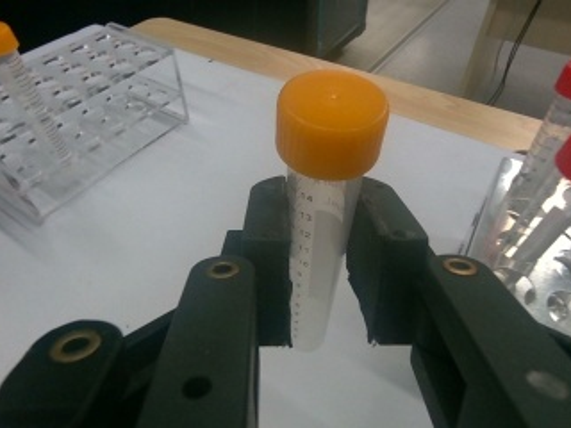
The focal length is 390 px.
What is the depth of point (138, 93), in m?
0.323
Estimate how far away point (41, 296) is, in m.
0.237
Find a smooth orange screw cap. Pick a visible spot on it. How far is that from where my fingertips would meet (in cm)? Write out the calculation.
Where the fingertips would meet: pixel (321, 236), depth ≈ 11.2 cm
Smooth orange screw cap: pixel (331, 102), depth ≈ 6.9 cm
Forward = object depth - fingertip depth = 6.9 - 11.2 = -4.3 cm
Right of the fingertips ≈ -0.2 cm
Down from the fingertips ≈ -2.6 cm
Straight-line distance = √(forward² + right² + down²) = √((-4.3)² + (-0.2)² + (-2.6)²) = 5.0 cm
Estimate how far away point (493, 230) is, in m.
0.177
